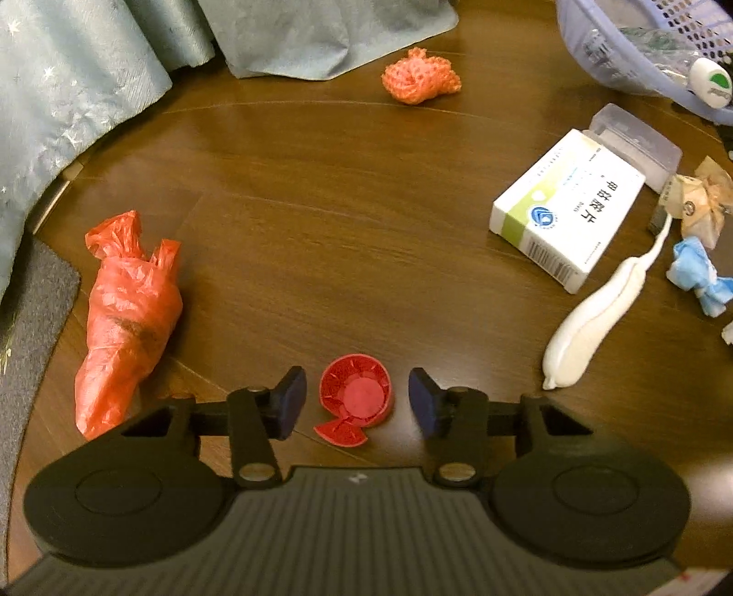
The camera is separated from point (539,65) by 0.288 metres.
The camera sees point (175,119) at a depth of 0.377 metres.
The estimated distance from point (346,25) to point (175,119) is 0.261 metres.
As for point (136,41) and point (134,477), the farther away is point (136,41).
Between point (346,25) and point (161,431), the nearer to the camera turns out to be point (161,431).
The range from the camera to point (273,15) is 0.301 metres.
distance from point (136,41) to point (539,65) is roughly 0.545 metres
